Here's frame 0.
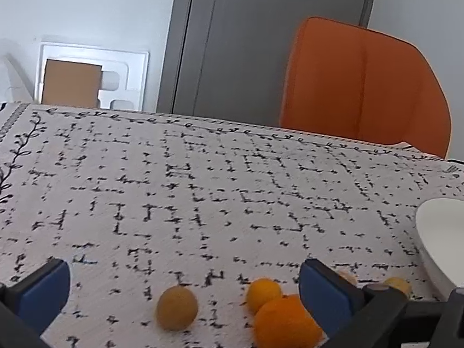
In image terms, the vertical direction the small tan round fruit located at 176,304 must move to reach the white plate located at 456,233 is up.
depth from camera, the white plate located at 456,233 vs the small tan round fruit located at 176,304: farther
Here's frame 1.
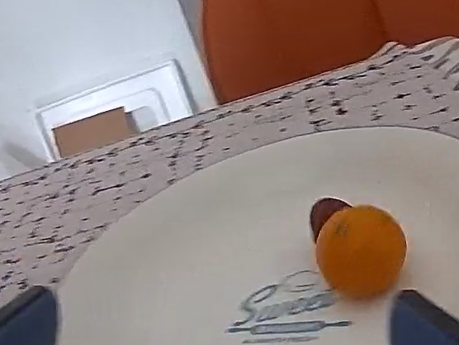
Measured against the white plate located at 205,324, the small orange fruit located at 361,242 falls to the right in the image.
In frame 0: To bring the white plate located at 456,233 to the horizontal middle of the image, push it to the left.
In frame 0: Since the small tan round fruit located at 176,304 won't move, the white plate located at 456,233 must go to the left in the image to meet it.
